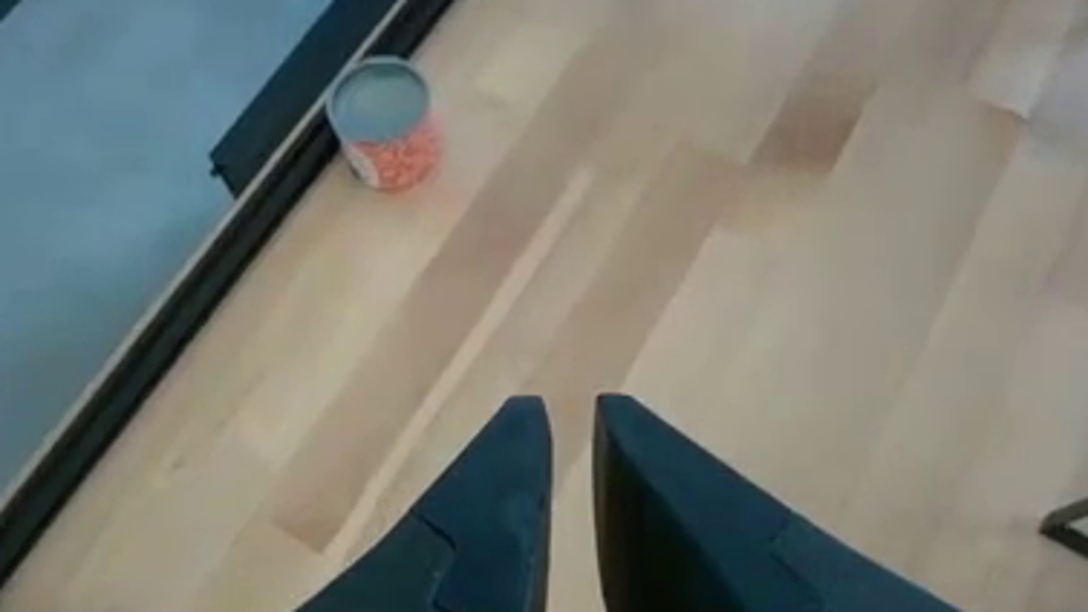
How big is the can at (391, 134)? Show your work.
Physical size ≈ 8.4 cm
Edges: (360, 60), (411, 183)
Size in the image = √((411 − 360)² + (183 − 60)²) = 133 px
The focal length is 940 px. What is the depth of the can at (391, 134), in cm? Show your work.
Distance = focal length × physical size ÷ size in the image = 940 × 8.4 ÷ 133 = 59.4 cm
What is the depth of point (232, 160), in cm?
105.1
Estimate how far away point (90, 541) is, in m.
0.531
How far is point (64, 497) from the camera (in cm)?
54.2
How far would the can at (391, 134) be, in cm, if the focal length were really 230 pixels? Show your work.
Distance = focal length × physical size ÷ size in the image = 230 × 8.4 ÷ 133 = 14.5 cm
